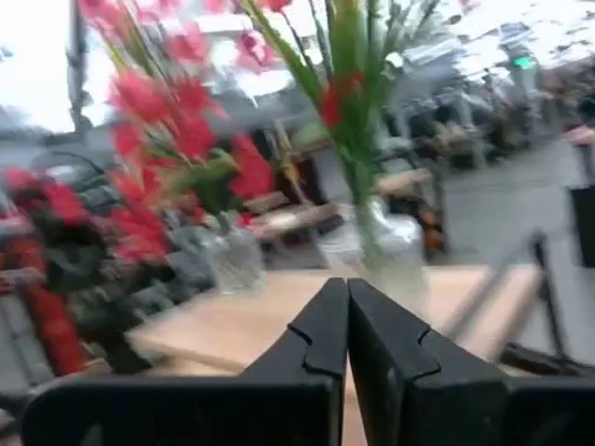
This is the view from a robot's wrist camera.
Tell me: the spot at pixel (326, 354) or the spot at pixel (565, 274), which is nearer the camera?
the spot at pixel (326, 354)

how far away is the spot at pixel (476, 134) from the camera in this shot
Report lengths in metres.
approximately 5.324 m

Camera-to-spot at pixel (560, 347) range in metres?
approximately 0.376 m

Could you estimate how far the spot at pixel (404, 259) is from the camera in metres?
approximately 0.261 m

Estimate how far from the lens the spot at pixel (10, 55) is. Report lengths in metres.
approximately 3.339 m

Camera-to-spot at pixel (253, 291) range in metres?
approximately 0.513 m

